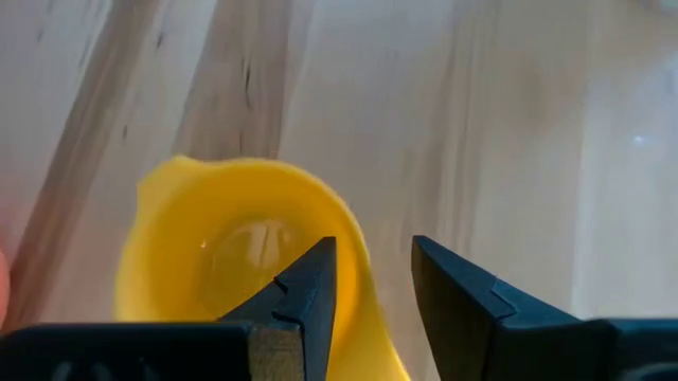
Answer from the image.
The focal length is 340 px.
For pixel (567, 65) versus pixel (17, 173), closer to the camera is pixel (17, 173).
In camera coordinates, the yellow cup at pixel (238, 254) has a depth of 5.2 inches.
Looking through the camera, pixel (23, 67) is about 5.7 inches away.
The distance from the camera to pixel (412, 355) is 5.3 inches.
Of pixel (604, 32) and pixel (72, 262), the camera is farther from pixel (604, 32).
The camera is separated from pixel (175, 35) by 6.0 inches.
